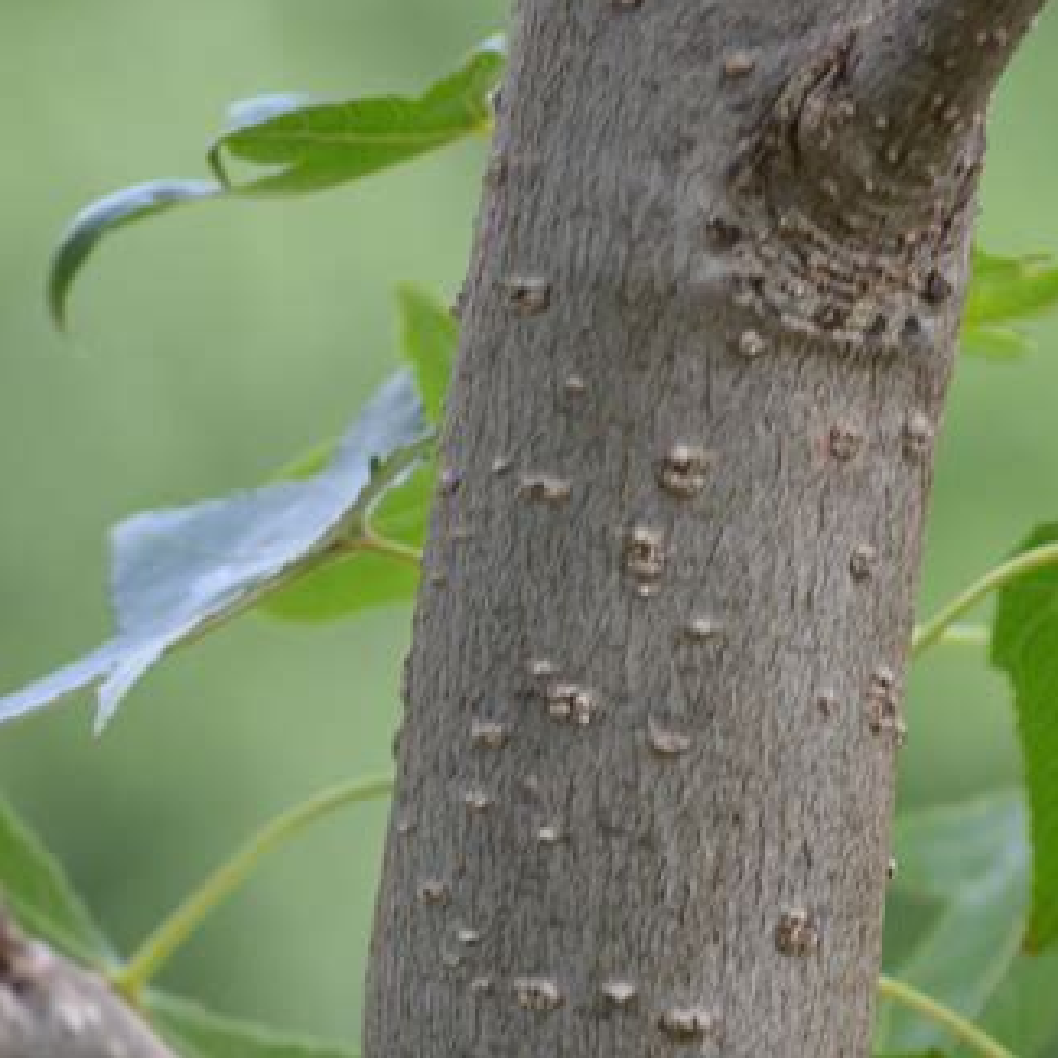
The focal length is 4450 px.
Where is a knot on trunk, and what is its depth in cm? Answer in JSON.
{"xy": [848, 219], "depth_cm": 74.0}
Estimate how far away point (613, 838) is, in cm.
73.7
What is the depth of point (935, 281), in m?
0.76
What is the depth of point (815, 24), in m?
0.75
